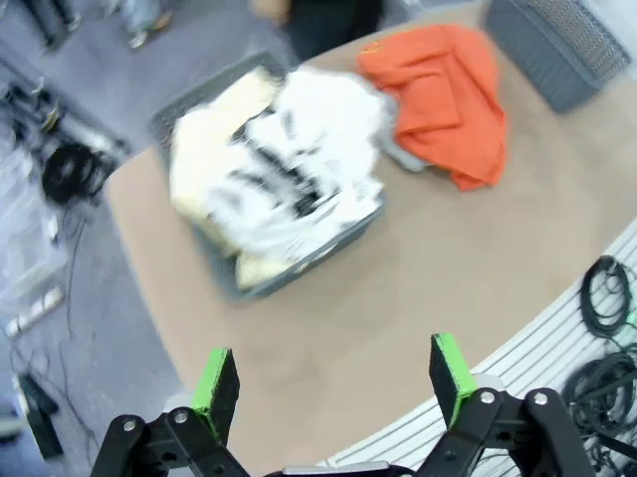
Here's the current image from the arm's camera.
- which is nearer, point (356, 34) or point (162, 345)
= point (356, 34)
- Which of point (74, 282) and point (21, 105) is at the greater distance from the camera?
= point (74, 282)
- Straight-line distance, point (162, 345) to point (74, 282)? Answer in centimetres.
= 58.0
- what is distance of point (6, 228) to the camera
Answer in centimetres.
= 143.6
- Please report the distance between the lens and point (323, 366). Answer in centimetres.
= 50.3
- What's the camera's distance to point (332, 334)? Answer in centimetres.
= 51.2
